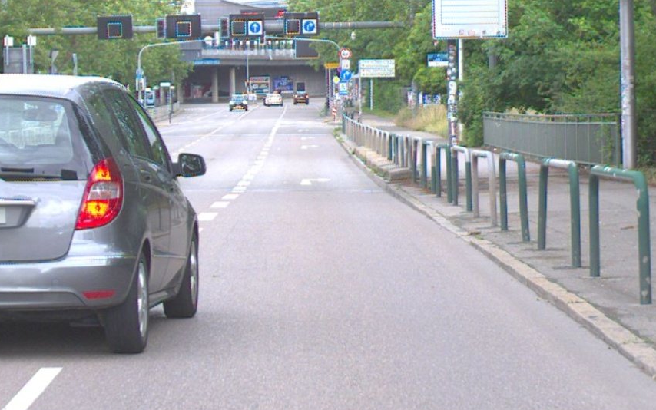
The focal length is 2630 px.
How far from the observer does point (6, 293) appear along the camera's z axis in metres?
13.4

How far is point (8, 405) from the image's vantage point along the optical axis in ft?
40.8

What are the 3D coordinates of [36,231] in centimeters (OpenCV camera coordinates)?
(-150, 13, 1354)

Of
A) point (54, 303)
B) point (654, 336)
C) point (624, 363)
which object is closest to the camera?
point (54, 303)

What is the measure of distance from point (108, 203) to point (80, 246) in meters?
0.32

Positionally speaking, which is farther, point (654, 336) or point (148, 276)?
point (654, 336)

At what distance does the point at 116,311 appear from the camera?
44.6 feet

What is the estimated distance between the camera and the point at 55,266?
44.5 ft

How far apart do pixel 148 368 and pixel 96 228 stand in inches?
39.3

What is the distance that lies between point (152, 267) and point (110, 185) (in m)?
0.74

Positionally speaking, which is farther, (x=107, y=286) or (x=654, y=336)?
(x=654, y=336)

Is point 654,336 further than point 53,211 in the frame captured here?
Yes

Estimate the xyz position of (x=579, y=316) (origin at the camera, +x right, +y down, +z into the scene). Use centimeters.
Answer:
(169, 74, 1769)

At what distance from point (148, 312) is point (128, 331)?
529mm

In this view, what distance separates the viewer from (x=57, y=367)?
555 inches

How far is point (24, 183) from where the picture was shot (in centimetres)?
1359

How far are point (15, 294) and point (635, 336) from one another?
407cm

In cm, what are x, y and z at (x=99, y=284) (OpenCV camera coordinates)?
(-117, 40, 1349)

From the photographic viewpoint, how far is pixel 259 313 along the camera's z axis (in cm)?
1784

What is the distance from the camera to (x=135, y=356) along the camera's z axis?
13.8 m

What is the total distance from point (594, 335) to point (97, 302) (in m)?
3.94

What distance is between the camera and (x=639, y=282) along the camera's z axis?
20261 mm

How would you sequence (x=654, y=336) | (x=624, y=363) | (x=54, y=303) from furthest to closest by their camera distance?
1. (x=654, y=336)
2. (x=624, y=363)
3. (x=54, y=303)
